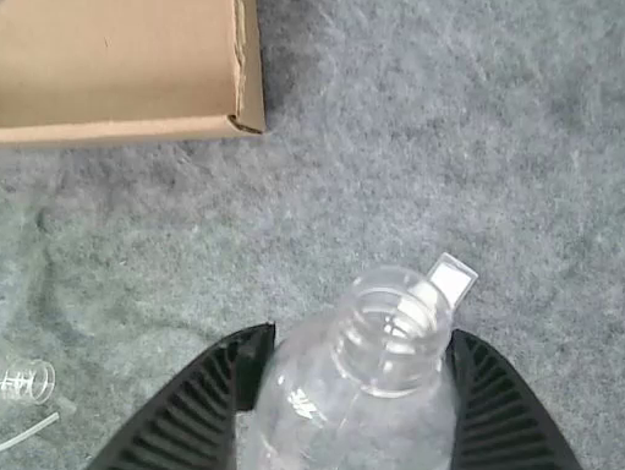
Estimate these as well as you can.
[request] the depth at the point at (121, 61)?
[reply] Somewhere near 24.7 centimeters.
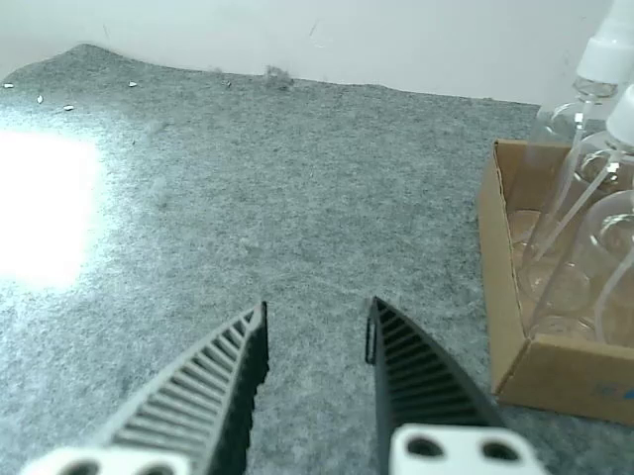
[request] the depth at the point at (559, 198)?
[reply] Somewhere near 21.0 centimeters.
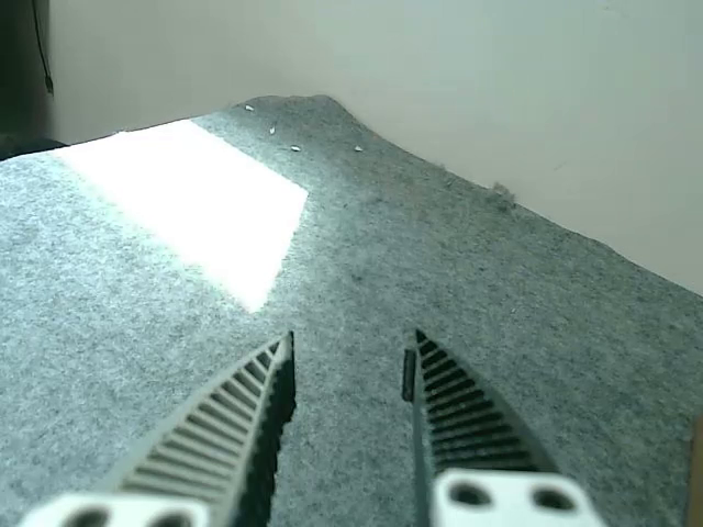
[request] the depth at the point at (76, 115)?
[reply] Somewhere near 99.9 centimeters.
